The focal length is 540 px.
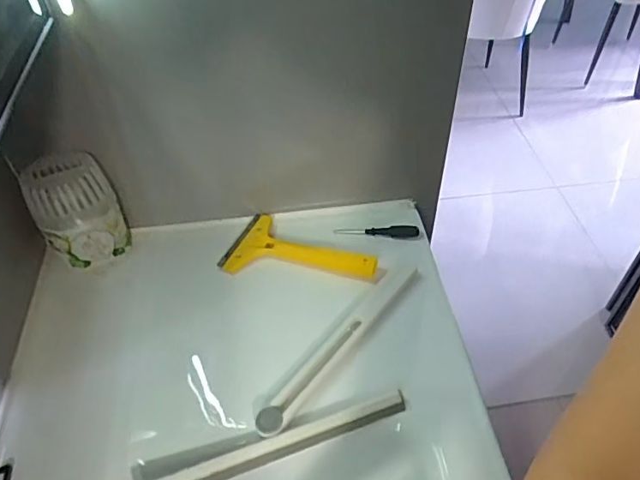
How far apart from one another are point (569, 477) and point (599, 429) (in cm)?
3.5

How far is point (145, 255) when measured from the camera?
2.336 ft

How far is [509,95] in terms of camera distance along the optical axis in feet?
7.407

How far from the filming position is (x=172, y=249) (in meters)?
0.719

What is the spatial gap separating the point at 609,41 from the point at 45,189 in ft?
7.371

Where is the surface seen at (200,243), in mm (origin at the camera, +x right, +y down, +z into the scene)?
(-160, 5, 736)

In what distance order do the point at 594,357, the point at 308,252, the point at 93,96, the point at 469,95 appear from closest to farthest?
1. the point at 93,96
2. the point at 308,252
3. the point at 594,357
4. the point at 469,95

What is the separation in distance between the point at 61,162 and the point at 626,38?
7.719ft

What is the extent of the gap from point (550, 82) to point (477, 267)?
92.9 cm

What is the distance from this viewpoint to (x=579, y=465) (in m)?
0.279

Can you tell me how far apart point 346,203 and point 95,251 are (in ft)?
1.089

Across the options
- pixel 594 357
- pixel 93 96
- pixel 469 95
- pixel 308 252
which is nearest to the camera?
pixel 93 96

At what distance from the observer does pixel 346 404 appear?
57.3 centimetres

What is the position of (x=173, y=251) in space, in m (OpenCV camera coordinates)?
(-0.190, 0.015, 0.718)

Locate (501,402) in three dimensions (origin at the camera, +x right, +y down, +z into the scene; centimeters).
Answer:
(48.7, 43.6, 140.8)

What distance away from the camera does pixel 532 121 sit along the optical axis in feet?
7.047

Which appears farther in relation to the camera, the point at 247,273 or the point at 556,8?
the point at 556,8

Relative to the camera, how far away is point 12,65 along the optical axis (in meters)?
0.423

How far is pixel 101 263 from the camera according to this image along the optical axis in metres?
0.706

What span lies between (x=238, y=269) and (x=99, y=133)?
0.764 ft

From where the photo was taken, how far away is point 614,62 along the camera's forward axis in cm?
226.9

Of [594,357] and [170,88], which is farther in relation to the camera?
[594,357]
